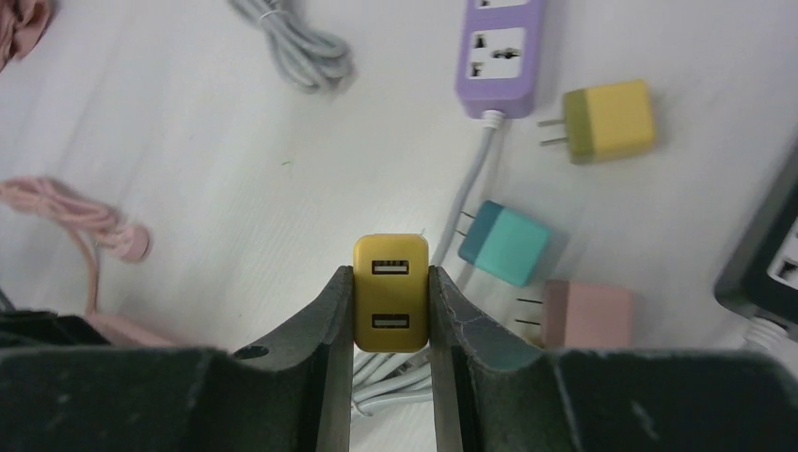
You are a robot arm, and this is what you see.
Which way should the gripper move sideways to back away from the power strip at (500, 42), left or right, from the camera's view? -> left
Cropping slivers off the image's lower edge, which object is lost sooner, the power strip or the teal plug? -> the teal plug
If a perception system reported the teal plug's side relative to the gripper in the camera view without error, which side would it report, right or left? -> right
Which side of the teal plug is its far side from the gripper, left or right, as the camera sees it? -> right
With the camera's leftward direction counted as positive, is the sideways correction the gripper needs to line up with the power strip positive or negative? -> negative
